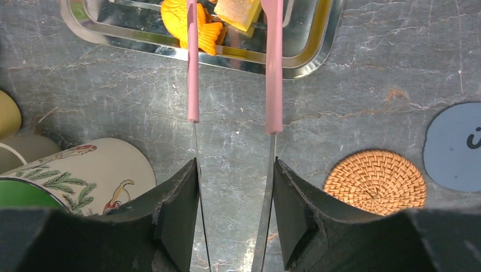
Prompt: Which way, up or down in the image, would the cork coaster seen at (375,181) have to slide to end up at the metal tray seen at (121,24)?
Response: up

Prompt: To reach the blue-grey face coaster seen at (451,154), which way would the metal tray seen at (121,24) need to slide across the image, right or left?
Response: right

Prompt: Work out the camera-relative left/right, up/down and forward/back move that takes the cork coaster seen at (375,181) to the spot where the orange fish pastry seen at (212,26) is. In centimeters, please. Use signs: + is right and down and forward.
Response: (-15.9, -14.1, -3.0)

